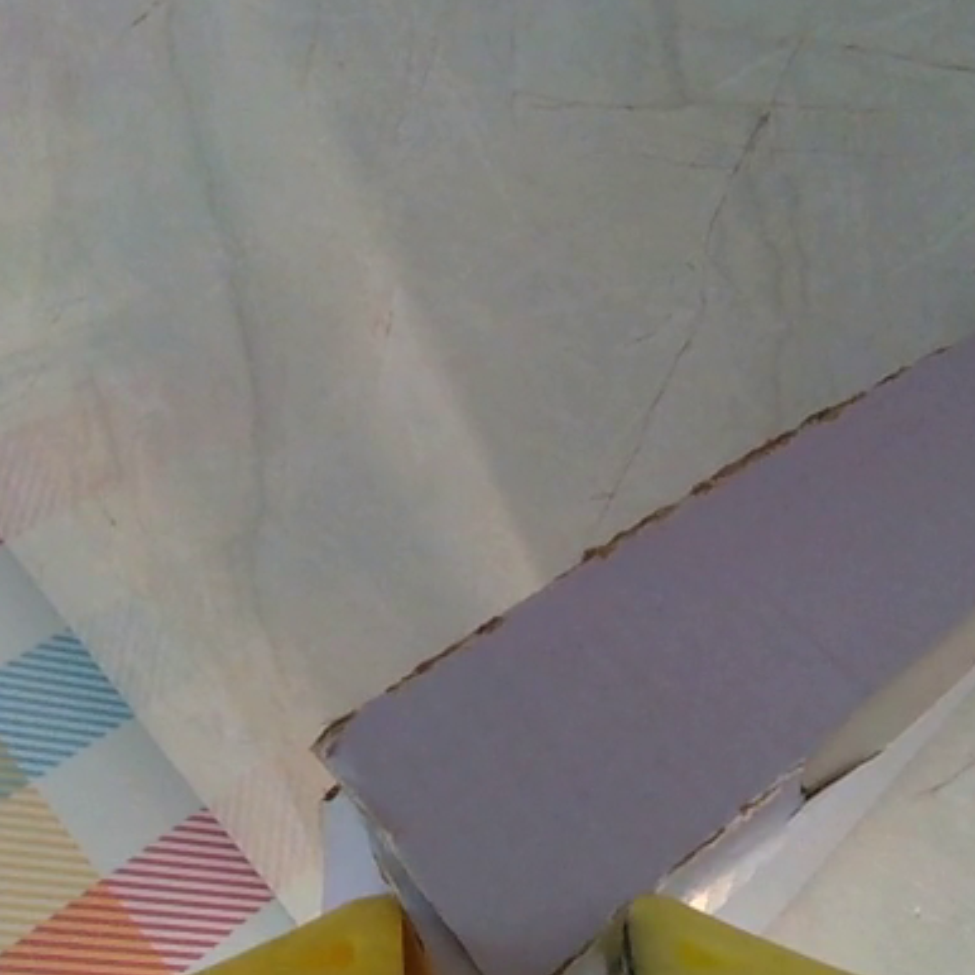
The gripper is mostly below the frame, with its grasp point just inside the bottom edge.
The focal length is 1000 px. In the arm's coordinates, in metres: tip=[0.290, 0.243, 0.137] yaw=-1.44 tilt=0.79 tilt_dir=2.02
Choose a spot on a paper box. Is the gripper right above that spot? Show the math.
Paper box: pixel (678, 721)
Spot straight below the gripper: (516, 953)
Error right in the image ≈ 0.000 m
Error up in the image ≈ 0.013 m
Image right, in the arm's axes = (cos(yaw), sin(yaw)) = (cos(-1.44), sin(-1.44)) = (0.130, -0.991)
Image up, in the arm's axes = (-sin(yaw), cos(yaw)) = (0.991, 0.130)
Move = error right × image right + error up × image up = 0.000 × (0.130, -0.991) + 0.013 × (0.991, 0.130) = (0.013, 0.002) m
New position = tip + move = (0.290, 0.243) + (0.013, 0.002) = (0.303, 0.245) m
Length of the move = √(0.013² + 0.002²) = 0.013 m
Lined up (within 0.02 m)? 0.013 < 0.02, so yes
